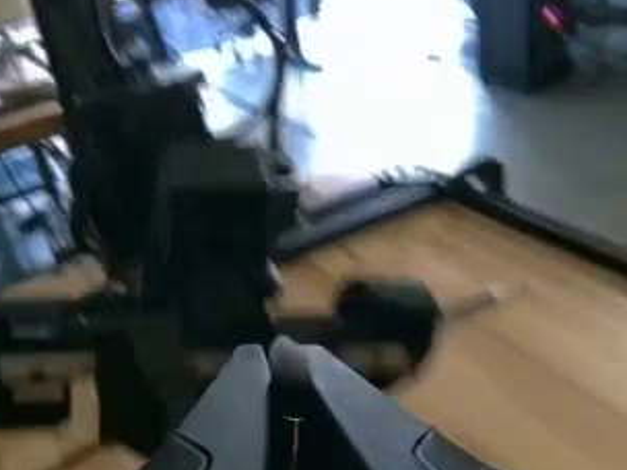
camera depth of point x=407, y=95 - 3.778 metres
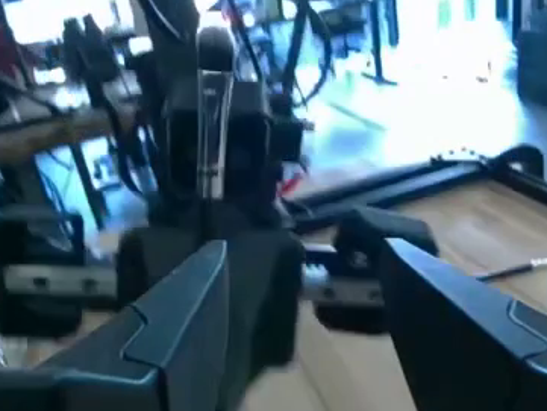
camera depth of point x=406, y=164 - 0.715 metres
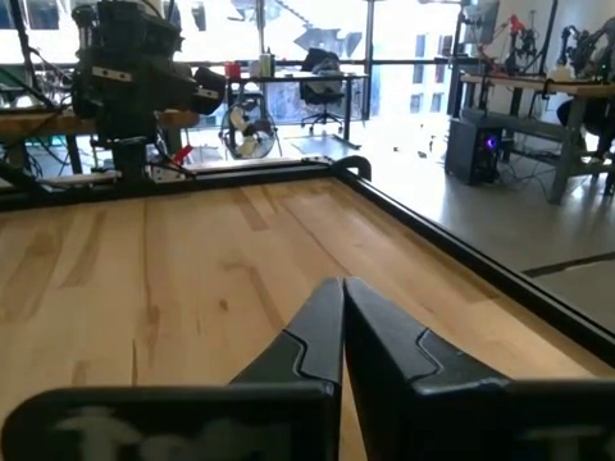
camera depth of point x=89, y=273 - 0.468 metres
